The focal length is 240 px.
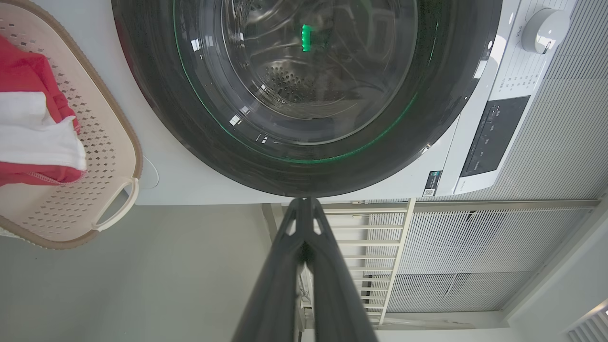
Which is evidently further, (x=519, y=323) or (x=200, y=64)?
(x=519, y=323)

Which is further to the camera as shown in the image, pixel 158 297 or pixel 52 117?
pixel 158 297

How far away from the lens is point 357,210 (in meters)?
1.655

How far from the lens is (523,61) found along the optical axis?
1.032 ft

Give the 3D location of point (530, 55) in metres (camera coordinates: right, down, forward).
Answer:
(0.321, -0.164, 0.310)

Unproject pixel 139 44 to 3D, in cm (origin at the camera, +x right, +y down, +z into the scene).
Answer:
(-21.2, -16.4, 28.9)

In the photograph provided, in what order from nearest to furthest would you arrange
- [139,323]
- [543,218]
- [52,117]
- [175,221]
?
[52,117], [139,323], [175,221], [543,218]

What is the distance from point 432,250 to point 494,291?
906mm

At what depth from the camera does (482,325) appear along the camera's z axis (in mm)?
2141

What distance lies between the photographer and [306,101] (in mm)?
390

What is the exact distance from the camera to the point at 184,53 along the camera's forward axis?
1.001 feet

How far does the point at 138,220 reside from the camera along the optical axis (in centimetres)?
56.6

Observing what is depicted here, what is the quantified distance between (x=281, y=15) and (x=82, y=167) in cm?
33.4

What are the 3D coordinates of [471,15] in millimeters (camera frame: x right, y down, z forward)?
(181, -167, 238)

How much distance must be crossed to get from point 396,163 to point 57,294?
606 millimetres

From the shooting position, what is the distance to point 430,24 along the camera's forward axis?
27.2 centimetres

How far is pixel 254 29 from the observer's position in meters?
0.343

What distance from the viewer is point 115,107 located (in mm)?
365

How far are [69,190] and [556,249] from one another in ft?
9.825

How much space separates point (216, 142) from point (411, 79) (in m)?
0.303

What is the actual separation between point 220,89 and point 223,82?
0.012 metres

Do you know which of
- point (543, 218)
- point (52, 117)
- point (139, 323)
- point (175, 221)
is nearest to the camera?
point (52, 117)
